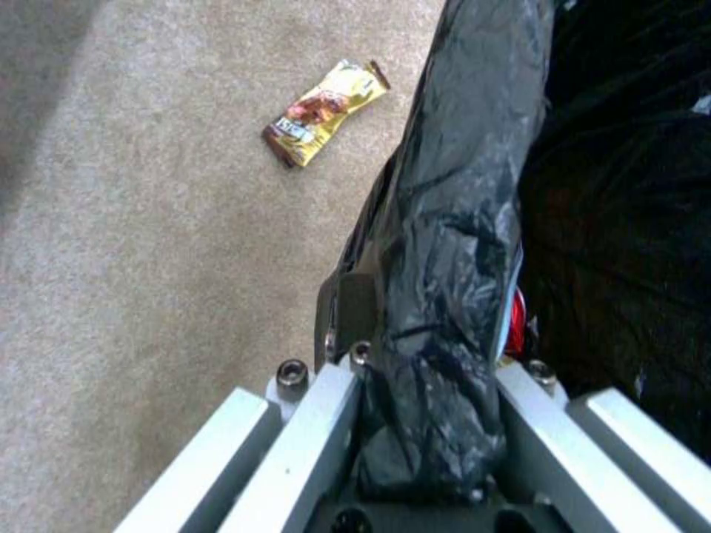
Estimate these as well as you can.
* **the gold-brown snack packet length:** 19.8 centimeters
